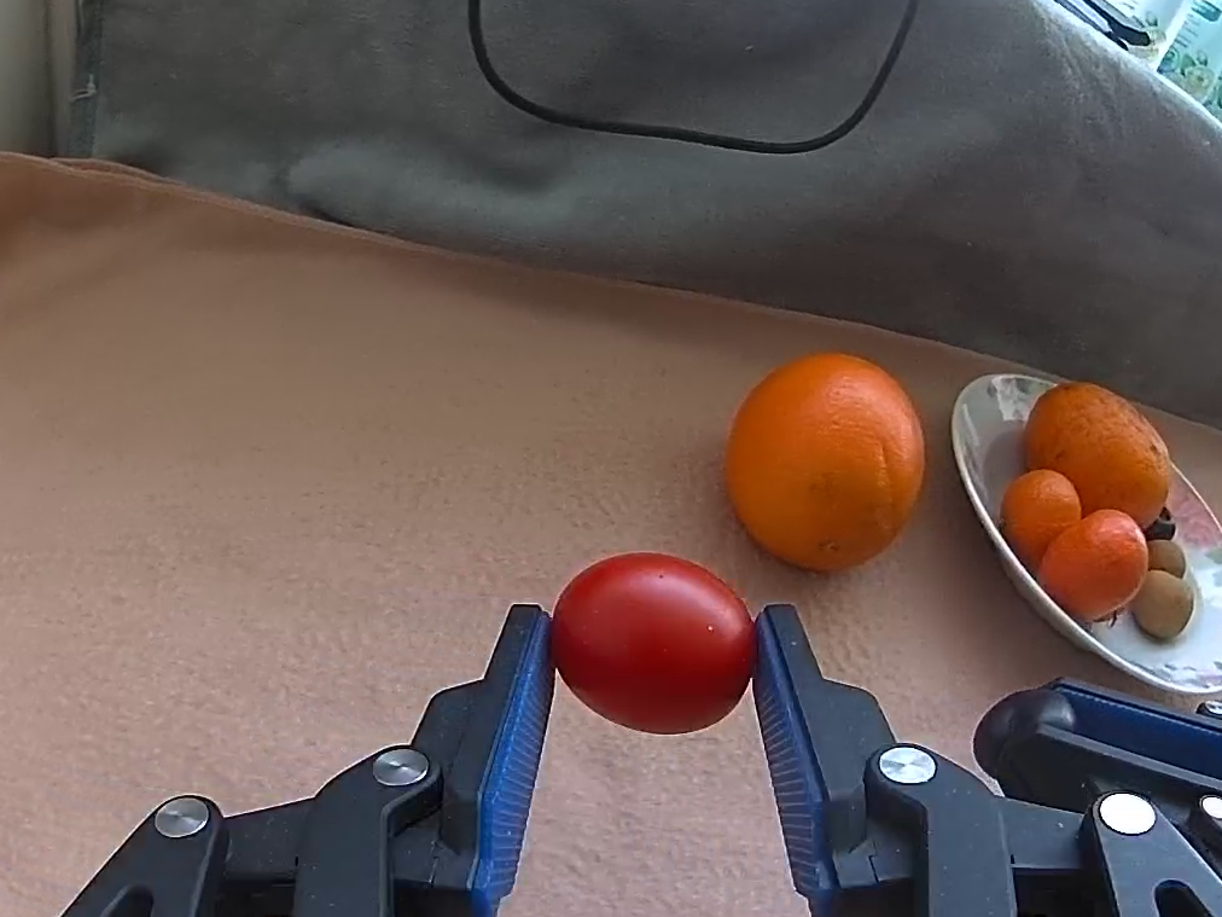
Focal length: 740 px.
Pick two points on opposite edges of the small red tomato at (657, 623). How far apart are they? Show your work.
Actual span ≈ 2.8 cm
Opposite edges: (624, 725), (679, 560)
Span in pixels = √((679 − 624)² + (725 − 560)²) = 174 px
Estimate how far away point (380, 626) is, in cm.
18.1
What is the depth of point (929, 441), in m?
0.308
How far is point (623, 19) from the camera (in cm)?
23.3
